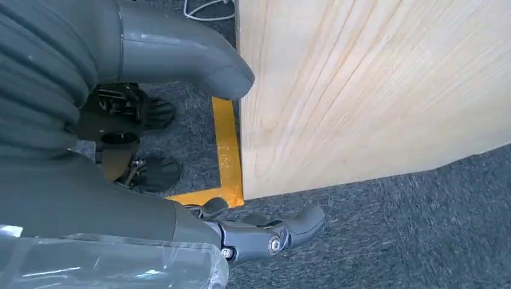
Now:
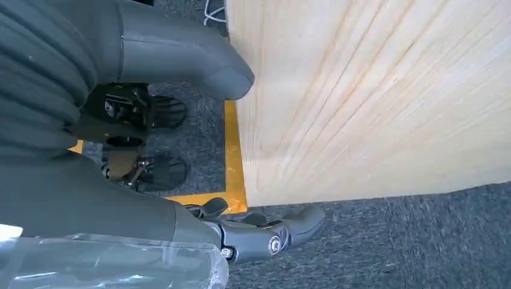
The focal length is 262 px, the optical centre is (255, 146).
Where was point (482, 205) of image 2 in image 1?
[466, 178]
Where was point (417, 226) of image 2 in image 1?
[409, 203]
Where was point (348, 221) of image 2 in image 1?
[343, 205]
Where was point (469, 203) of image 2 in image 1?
[454, 177]
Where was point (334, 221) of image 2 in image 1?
[330, 206]
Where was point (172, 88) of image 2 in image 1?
[158, 90]
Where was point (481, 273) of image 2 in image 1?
[471, 241]
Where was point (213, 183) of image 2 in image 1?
[207, 180]
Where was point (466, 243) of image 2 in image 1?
[454, 215]
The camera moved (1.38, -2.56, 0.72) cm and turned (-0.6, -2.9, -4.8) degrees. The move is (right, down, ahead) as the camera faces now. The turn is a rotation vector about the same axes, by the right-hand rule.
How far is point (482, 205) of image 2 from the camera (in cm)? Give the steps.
Match in image 1: (466, 178)
Lens distortion: small
Corrected for the turn = (466, 178) rotated by (0.6, 2.9, 4.8) degrees = (485, 195)
Parallax in y = 195 - 205 = -10 px
Pixels from centre = 195 - 146 = 49 px
Depth = (focal length * move down - pixels from centre * move ahead) / parallax = (262 * (-2.56) - 49 * 0.72) / (-10) = (-670.72 - 35.28) / (-10) = -706 / (-10) = 70.6 cm
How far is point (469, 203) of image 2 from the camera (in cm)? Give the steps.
Match in image 1: (454, 177)
Lens distortion: small
Corrected for the turn = (454, 177) rotated by (0.6, 2.9, 4.8) degrees = (472, 193)
Parallax in y = 193 - 203 = -10 px
Pixels from centre = 193 - 146 = 47 px
Depth = (focal length * move down - pixels from centre * move ahead) / parallax = (262 * (-2.56) - 47 * 0.72) / (-10) = (-670.72 - 33.84) / (-10) = -704.56 / (-10) = 70.5 cm
